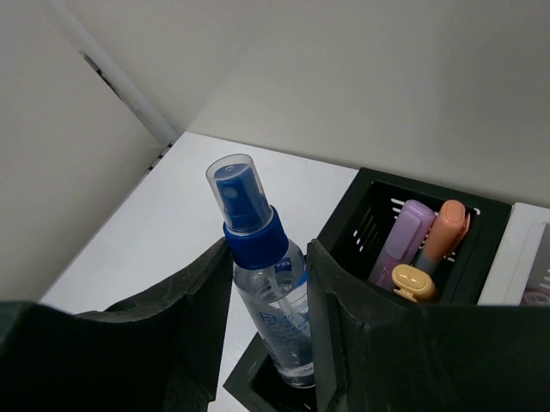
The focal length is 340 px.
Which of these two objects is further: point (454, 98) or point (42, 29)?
point (42, 29)

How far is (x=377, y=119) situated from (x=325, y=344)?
30.4cm

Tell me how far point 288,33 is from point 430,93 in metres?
0.141

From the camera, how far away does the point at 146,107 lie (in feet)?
2.035

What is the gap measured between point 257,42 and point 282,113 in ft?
0.327

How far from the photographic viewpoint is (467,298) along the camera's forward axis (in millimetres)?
190

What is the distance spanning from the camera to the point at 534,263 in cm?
19.5

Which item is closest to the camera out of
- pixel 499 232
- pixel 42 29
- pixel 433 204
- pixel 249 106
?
pixel 499 232

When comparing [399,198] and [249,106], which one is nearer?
[399,198]

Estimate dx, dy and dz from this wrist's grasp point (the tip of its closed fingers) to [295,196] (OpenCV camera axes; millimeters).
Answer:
(23, -28, 300)

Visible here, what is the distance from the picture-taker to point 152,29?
0.424 m

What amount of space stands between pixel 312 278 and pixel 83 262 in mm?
526

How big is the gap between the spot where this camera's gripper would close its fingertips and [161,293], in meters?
0.068

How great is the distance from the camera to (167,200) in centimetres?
54.1

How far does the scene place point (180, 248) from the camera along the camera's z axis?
1.540ft

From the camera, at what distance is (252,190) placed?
0.397 feet

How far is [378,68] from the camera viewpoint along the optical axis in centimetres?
29.3

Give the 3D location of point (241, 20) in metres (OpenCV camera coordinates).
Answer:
(-0.041, -0.181, 0.330)

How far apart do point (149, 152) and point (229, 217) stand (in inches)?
23.26

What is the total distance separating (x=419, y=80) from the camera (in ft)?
0.922

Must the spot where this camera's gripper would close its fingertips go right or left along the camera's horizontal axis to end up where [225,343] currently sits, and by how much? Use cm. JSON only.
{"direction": "left", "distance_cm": 5.6}

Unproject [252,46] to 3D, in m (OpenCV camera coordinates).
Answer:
(-0.032, -0.166, 0.354)

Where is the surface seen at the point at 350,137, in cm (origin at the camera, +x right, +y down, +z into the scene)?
(7.9, -7.7, 39.4)

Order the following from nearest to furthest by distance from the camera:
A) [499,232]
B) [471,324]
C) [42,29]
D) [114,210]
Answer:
[471,324] < [499,232] < [42,29] < [114,210]

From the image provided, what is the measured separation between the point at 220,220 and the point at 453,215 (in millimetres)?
326

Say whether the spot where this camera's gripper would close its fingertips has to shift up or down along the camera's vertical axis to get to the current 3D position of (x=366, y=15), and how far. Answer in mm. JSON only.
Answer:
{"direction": "up", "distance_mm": 164}

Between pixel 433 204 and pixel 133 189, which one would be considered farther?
pixel 133 189
